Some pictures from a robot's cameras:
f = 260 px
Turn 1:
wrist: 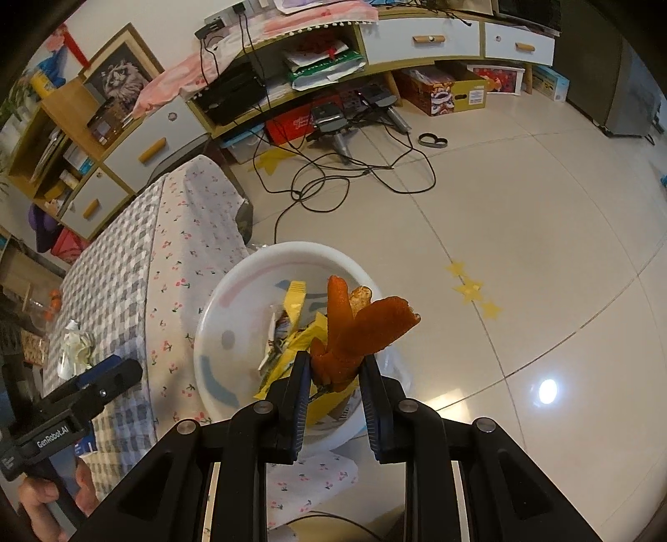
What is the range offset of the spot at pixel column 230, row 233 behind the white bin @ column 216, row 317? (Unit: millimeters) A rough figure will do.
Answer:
213 mm
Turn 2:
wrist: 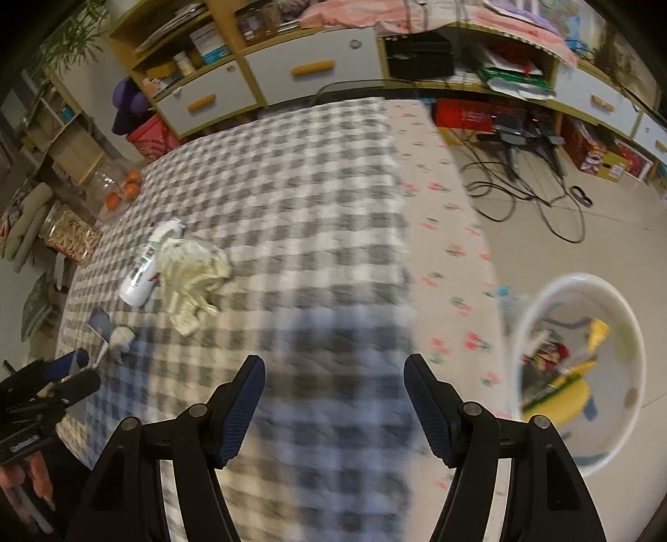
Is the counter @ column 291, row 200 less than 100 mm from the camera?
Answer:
No
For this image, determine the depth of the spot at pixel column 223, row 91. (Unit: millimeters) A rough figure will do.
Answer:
561 mm
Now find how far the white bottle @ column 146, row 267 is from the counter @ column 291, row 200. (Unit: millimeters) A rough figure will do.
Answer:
176 mm
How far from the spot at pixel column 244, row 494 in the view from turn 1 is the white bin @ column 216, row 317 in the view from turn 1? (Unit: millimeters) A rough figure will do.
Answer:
220 mm
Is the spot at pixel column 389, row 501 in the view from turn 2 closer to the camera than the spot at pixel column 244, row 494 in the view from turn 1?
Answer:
No
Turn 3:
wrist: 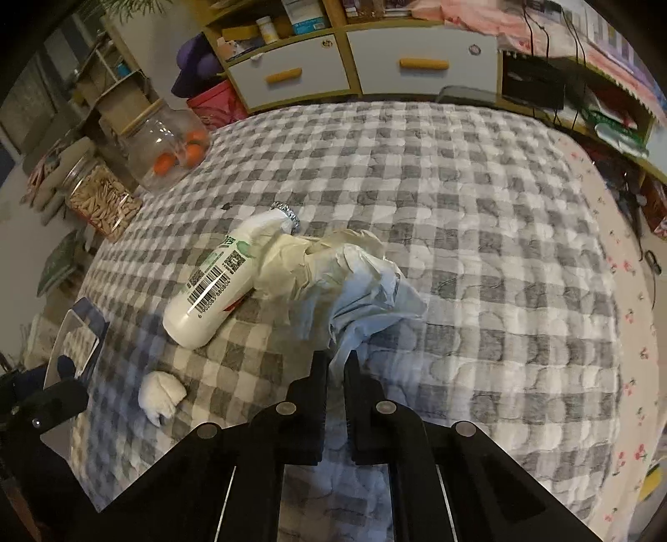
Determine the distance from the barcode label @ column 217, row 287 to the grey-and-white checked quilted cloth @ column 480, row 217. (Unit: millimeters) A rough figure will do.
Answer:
177 mm
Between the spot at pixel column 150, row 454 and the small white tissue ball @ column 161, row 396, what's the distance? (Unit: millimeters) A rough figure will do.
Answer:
59 mm
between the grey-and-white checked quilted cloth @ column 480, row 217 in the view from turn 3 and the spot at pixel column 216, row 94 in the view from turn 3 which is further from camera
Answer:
The spot at pixel column 216, row 94 in the view from turn 3
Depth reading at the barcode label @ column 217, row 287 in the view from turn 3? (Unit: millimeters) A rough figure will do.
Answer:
142 mm
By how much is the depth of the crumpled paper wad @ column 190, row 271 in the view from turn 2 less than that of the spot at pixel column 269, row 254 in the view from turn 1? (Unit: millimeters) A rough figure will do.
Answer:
36 mm
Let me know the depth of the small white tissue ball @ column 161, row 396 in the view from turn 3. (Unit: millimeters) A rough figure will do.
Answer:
131 mm
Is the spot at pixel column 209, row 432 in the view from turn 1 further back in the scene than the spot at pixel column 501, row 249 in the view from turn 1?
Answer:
No
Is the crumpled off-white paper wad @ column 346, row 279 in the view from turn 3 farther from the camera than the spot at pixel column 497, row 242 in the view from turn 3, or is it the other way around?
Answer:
The spot at pixel column 497, row 242 in the view from turn 3
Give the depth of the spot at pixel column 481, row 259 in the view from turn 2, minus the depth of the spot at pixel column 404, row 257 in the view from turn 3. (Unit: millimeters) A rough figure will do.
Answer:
28 mm
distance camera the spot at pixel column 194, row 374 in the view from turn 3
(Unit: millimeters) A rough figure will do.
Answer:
153 mm
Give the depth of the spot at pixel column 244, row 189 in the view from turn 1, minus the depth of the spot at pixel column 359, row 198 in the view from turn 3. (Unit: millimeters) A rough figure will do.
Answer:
573 mm
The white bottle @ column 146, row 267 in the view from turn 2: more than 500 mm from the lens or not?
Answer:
No
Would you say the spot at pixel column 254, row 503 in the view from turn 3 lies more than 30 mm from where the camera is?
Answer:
Yes
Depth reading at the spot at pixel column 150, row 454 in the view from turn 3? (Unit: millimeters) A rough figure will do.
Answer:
128 mm
